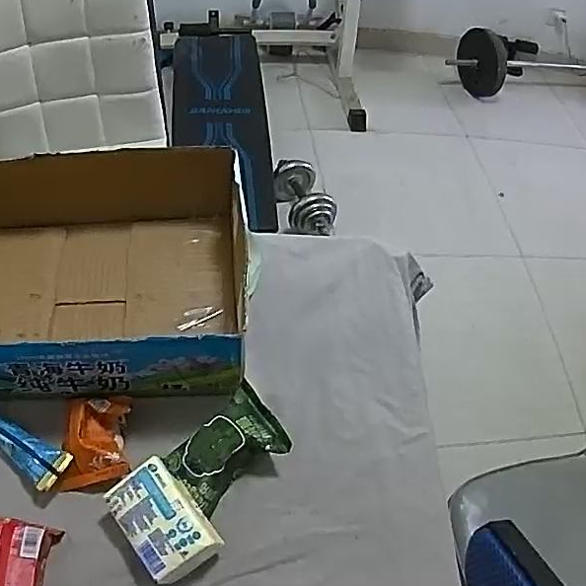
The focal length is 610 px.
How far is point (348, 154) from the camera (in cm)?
195.4
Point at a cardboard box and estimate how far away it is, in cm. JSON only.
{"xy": [65, 274], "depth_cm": 79.1}
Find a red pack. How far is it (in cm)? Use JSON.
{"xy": [16, 546], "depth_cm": 61.0}
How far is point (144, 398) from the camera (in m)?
0.73
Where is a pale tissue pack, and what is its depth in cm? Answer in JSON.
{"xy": [164, 524], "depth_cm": 62.3}
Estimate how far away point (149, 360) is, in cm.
65.0
